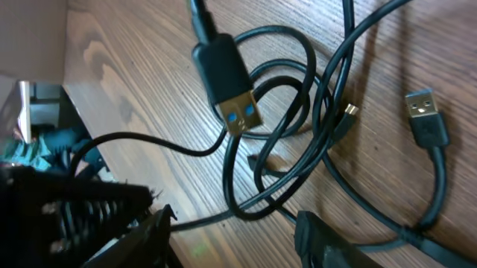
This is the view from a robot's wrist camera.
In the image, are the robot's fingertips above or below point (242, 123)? below
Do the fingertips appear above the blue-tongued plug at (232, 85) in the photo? no
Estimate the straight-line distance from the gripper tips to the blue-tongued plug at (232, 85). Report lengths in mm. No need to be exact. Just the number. 55
